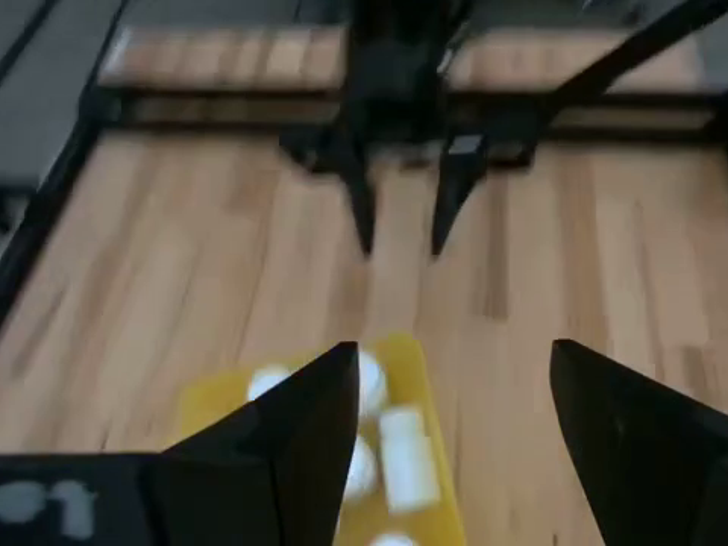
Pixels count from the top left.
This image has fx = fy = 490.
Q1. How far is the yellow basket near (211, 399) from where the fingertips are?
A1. 31.9 centimetres.

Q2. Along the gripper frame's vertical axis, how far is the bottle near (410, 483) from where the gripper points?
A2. Should be 20.4 centimetres down.

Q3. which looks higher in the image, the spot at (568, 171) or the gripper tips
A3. In the image, the spot at (568, 171) appears higher than the gripper tips.

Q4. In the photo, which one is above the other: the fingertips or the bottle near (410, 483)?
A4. In the photo, the fingertips are above the bottle near (410, 483).

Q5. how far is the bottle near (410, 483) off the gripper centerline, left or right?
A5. Close to 1.5 centimetres to the left.

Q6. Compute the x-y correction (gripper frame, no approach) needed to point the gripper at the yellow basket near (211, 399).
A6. It's 16.7 centimetres to the left and 15.8 centimetres down.

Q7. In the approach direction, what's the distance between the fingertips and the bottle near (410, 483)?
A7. That'd be 18.5 centimetres.

